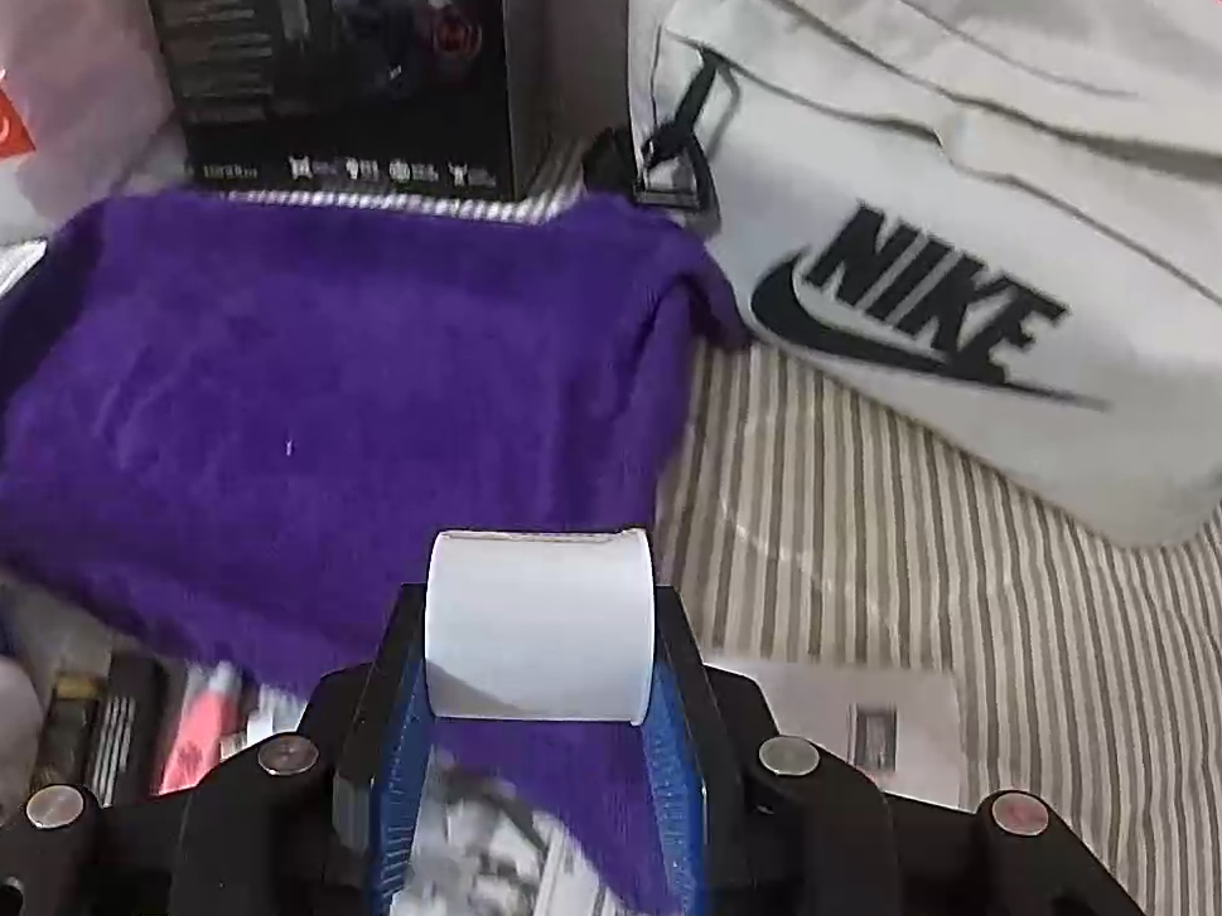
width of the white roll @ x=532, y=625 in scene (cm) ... 3.0
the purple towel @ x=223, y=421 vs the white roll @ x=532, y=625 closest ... white roll
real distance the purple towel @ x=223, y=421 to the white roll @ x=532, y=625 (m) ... 0.241
